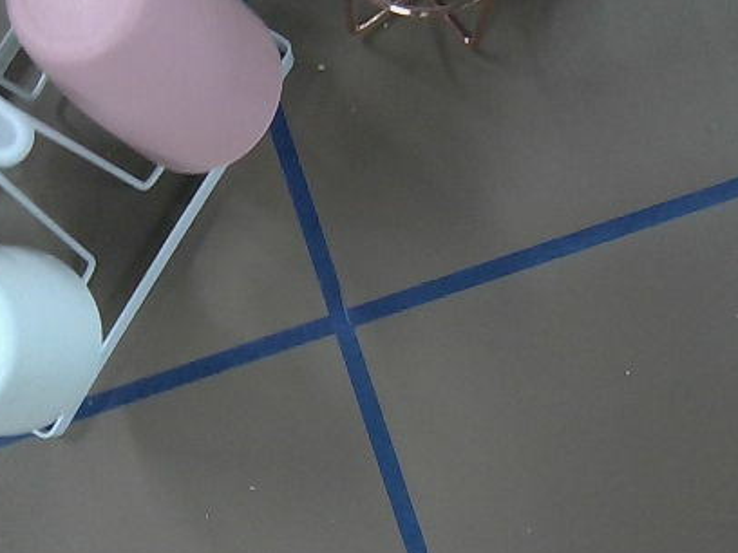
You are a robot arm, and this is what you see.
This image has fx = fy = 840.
Prompt: Estimate depth: the surface at column 644, row 71.
Response: approx. 43.6cm

Prompt: How far into the scene is the surface at column 339, row 140, counting from the camera?
Response: approx. 43.3cm

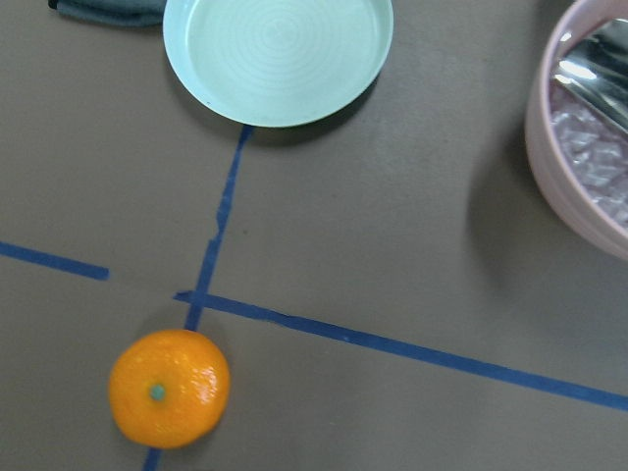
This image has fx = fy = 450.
Prompt: Estimate depth: the surface at column 265, row 129.
Response: approx. 36.8cm

Prompt: How far into the scene is the surface at column 290, row 327, counting from the camera?
Response: approx. 33.5cm

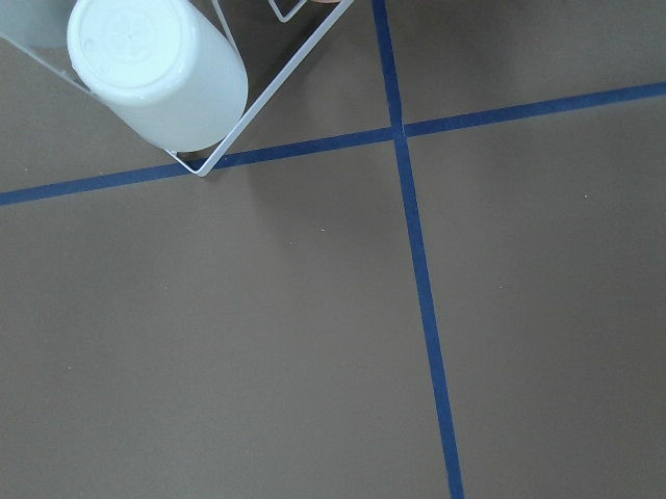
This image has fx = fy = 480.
Prompt: Estimate depth: the surface at column 302, row 279.
Response: approx. 36.2cm

Prompt: How far into the scene is the surface at column 102, row 218, counting from the camera?
Response: approx. 37.2cm

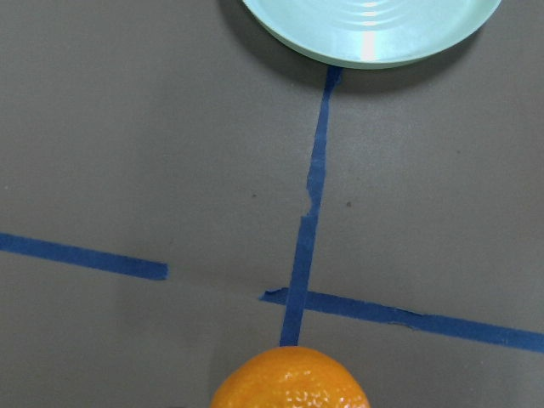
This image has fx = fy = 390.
Prompt: Estimate depth: the surface at column 325, row 349.
Response: approx. 20.8cm

Prompt: How far into the scene is the surface at column 24, row 337, counting from the camera?
Response: approx. 20.9cm

